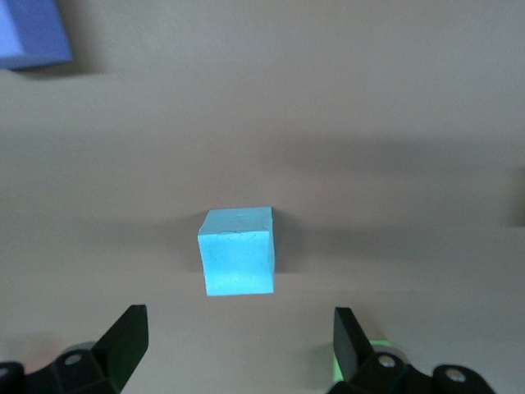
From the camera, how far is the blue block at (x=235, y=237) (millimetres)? 264 millimetres
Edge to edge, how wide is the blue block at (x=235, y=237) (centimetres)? 6.1 centimetres
